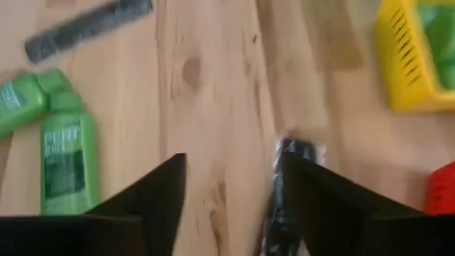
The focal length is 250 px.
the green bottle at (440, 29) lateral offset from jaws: Right: 156 mm
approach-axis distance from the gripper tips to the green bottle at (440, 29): 98 mm
